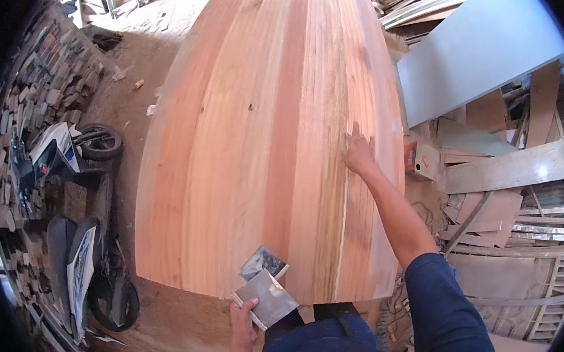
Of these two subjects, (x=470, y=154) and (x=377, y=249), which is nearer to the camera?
(x=377, y=249)

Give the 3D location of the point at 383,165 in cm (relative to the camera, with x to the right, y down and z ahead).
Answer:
(31.1, -3.3, 56.3)

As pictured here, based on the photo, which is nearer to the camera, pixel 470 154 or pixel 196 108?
pixel 196 108

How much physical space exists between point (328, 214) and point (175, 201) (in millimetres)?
434

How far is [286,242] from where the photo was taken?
51.9 cm

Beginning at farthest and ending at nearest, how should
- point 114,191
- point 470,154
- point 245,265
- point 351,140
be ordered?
point 470,154, point 114,191, point 351,140, point 245,265

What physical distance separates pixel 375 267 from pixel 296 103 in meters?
0.563

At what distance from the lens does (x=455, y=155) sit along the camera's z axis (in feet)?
3.978

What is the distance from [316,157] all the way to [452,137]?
155.1 cm

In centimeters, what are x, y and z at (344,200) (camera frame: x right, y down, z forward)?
(17.7, 7.0, 55.0)

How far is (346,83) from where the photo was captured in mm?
605

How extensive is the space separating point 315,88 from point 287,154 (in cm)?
24.0

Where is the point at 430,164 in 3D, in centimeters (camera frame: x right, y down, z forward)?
(98.3, -8.4, 106.2)

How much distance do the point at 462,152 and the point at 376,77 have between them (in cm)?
130.4

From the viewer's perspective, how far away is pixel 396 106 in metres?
0.597

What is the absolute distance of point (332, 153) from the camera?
0.567 meters

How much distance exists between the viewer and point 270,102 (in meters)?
0.575

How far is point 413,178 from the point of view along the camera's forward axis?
1166 mm

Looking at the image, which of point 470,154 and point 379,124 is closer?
point 379,124

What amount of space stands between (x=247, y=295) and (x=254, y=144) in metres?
0.389

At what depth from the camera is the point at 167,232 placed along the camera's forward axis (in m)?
0.498

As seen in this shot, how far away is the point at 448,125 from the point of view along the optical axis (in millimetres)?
1252

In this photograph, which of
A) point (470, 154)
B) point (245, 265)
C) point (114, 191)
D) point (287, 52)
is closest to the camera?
point (245, 265)
